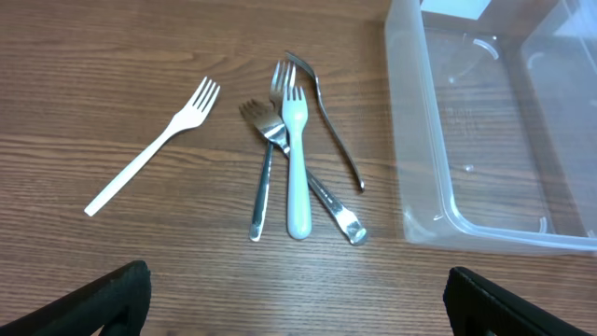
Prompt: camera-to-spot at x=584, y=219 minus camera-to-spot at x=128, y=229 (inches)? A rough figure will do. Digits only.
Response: 2

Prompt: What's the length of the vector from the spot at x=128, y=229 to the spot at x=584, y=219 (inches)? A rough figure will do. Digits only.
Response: 18

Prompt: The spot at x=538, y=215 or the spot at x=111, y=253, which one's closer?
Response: spot at x=111, y=253

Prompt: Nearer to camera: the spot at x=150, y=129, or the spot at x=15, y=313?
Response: spot at x=15, y=313

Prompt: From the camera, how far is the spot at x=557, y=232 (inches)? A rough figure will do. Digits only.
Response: 12

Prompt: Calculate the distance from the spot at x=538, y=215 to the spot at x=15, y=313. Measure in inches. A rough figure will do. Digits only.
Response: 19

